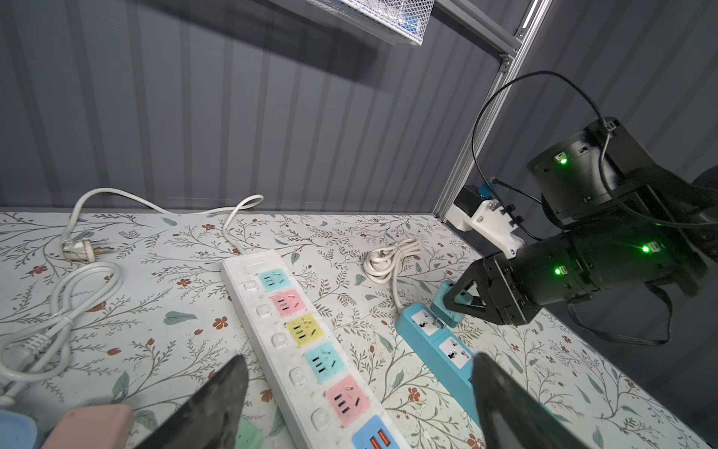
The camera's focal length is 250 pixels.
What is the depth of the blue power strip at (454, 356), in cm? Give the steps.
True size ≈ 5.5 cm
Edges: (434, 374), (466, 347)
Size in pixels = √((466 − 434)² + (374 − 347)²) = 42 px
Distance = focal length × true size / size in pixels = 250 × 5.5 / 42 = 32.7 cm
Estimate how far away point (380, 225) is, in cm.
62.7
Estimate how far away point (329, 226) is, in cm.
55.5
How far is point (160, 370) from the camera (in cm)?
24.5
